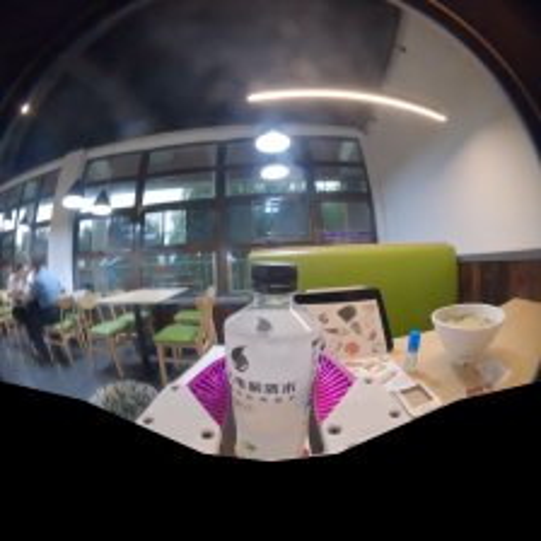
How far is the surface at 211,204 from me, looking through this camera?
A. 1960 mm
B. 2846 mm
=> B.
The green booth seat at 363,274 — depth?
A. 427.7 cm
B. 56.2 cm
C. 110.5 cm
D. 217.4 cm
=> C.
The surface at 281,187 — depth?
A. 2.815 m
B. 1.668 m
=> A.
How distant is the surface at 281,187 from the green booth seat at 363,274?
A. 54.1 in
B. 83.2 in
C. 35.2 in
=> B.
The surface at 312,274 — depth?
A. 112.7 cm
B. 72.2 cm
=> A.
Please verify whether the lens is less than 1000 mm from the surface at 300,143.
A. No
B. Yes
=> A.
